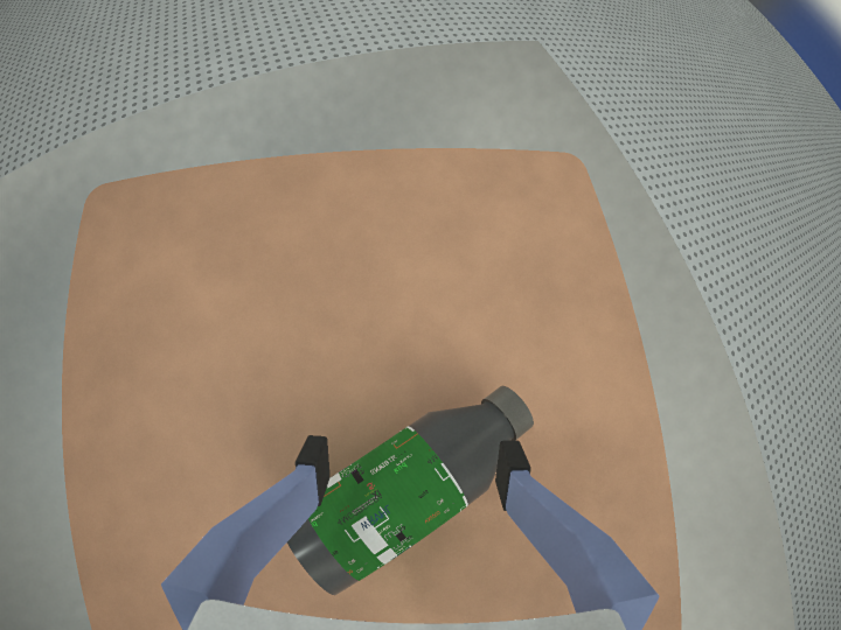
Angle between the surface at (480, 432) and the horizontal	29 degrees
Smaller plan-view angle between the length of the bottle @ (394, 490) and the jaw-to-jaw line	37 degrees
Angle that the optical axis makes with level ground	70 degrees
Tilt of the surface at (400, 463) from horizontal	34 degrees
